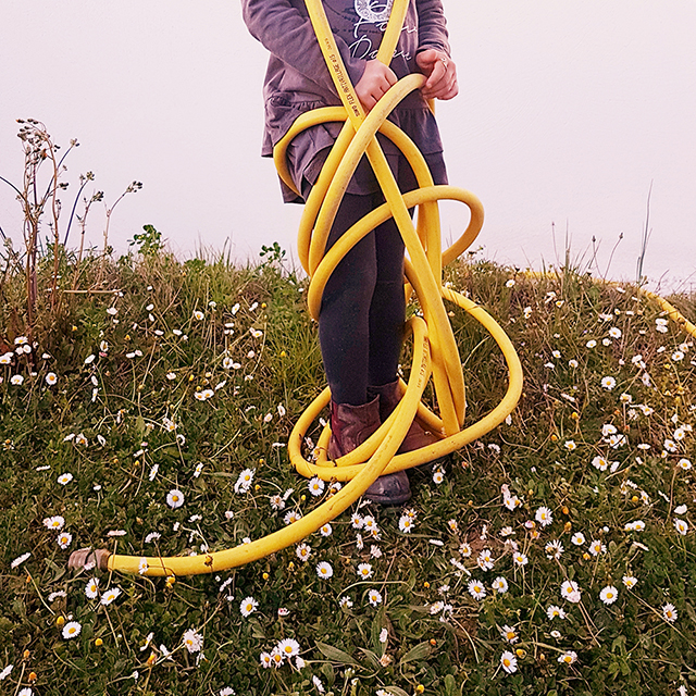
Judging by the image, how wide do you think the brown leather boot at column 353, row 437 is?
0.08 m.
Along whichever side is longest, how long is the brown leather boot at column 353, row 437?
0.17 m.
